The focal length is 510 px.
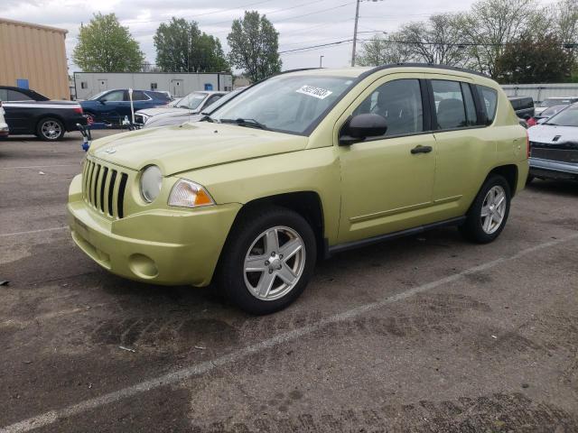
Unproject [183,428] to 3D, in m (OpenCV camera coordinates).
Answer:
(-0.50, 1.01, 2.40)

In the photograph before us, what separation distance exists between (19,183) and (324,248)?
626 centimetres

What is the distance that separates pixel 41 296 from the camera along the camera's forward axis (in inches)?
148

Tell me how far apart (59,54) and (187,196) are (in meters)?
18.8

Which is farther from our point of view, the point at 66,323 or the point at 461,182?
the point at 461,182

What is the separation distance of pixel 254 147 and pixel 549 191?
7189 millimetres

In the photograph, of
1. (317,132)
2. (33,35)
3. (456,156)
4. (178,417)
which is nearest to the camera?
(178,417)

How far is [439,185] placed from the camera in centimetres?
451

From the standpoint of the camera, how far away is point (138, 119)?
1398 centimetres

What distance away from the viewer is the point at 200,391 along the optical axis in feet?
8.76

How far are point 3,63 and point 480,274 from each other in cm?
1837

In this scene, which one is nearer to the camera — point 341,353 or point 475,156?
point 341,353

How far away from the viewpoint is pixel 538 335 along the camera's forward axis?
339 cm

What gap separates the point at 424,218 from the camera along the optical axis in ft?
14.9

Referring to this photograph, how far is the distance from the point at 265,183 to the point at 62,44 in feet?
62.2

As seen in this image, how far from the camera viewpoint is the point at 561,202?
7.84 metres

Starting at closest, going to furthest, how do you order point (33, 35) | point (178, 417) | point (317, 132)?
point (178, 417) → point (317, 132) → point (33, 35)

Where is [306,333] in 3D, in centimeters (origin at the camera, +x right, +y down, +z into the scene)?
(12, 77, 332)

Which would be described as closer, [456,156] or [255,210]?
[255,210]

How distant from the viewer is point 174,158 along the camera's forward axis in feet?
10.5

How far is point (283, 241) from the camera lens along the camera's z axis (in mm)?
3604

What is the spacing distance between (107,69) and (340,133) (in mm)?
77878

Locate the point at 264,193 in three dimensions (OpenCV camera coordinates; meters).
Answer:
(-0.16, -0.15, 3.28)
